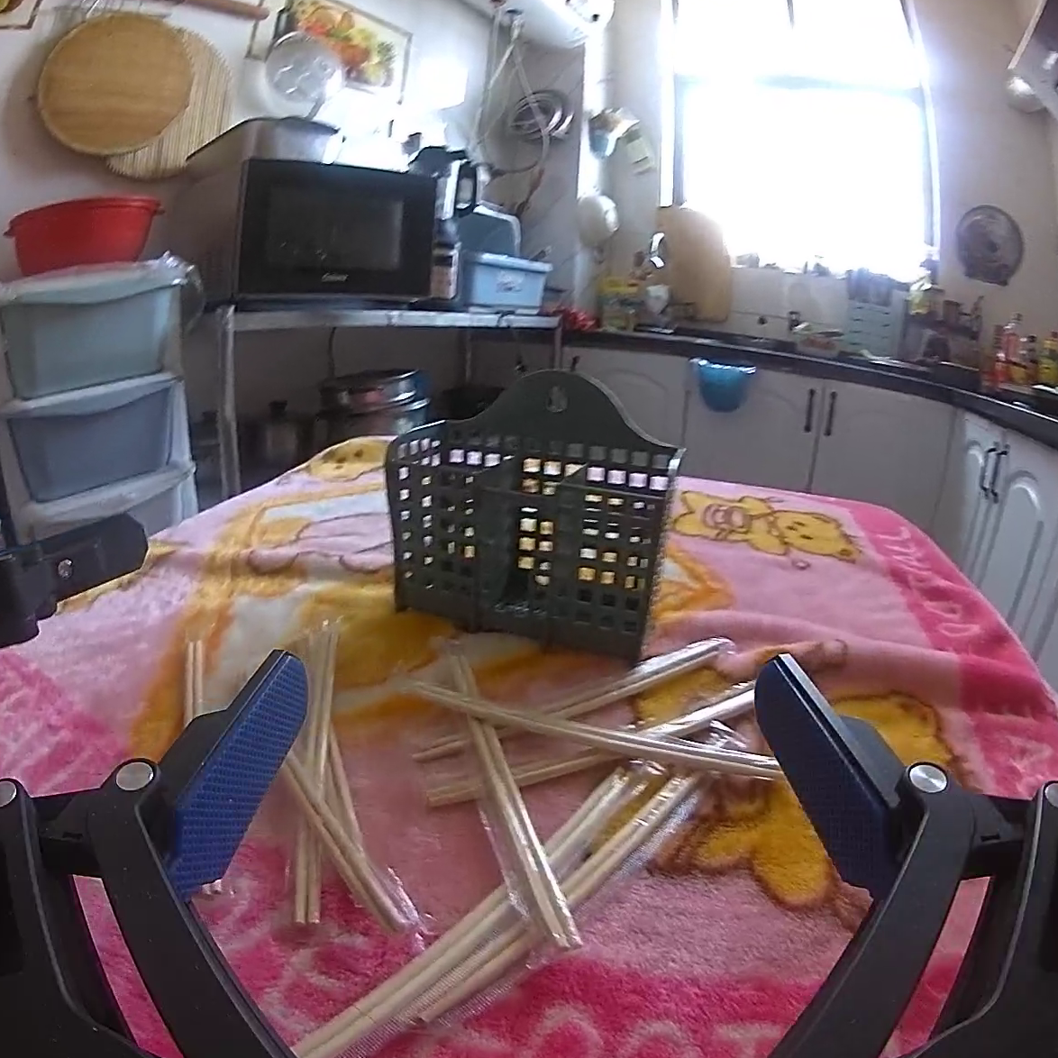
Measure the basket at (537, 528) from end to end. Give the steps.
Real size ~ 17.6 cm
Endpoints: (500, 631), (550, 372)
Size in the image = sqrt((550 - 500)**2 + (631 - 372)**2) = 264 px
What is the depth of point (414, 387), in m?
1.231
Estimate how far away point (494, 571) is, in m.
0.345
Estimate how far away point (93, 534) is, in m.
0.129
